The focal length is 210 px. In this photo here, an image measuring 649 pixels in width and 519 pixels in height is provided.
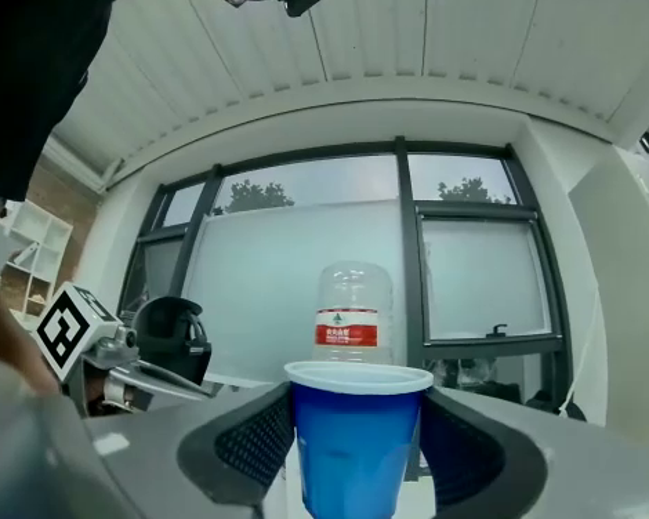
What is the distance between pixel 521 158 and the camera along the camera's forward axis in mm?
1073

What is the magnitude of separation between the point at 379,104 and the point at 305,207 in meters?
0.907

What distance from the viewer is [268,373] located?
3.642 feet

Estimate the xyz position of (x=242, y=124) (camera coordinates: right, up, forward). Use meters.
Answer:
(-0.702, 1.125, 1.604)

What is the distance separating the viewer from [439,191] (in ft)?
4.192

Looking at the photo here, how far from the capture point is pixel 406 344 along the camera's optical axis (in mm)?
907

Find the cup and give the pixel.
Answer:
(356, 443)

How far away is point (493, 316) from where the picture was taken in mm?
863

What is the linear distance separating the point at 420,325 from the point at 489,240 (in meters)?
0.693

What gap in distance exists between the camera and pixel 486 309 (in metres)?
0.888

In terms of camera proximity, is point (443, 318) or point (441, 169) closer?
point (443, 318)

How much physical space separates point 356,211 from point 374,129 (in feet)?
2.303

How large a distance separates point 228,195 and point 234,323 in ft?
3.711

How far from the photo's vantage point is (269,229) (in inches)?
58.95

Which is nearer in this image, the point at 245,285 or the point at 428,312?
the point at 428,312

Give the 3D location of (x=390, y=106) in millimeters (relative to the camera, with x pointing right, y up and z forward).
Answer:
(418, 1084, 1275)

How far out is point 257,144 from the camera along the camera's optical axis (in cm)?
170.9

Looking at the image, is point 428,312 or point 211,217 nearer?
point 428,312
